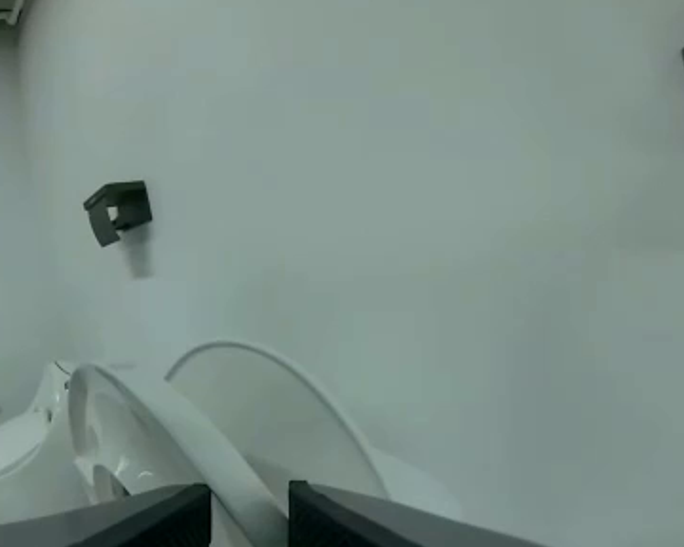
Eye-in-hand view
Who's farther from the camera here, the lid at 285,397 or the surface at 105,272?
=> The surface at 105,272.
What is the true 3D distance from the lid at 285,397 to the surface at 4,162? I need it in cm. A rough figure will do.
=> 184 centimetres.
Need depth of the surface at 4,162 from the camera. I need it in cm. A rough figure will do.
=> 81 centimetres.
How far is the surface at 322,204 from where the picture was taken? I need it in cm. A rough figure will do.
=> 43 centimetres.
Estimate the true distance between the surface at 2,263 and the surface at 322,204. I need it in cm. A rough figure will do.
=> 158 centimetres.
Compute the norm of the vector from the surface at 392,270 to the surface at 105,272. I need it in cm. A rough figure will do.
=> 88 centimetres.
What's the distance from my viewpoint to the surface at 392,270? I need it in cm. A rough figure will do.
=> 41 centimetres.
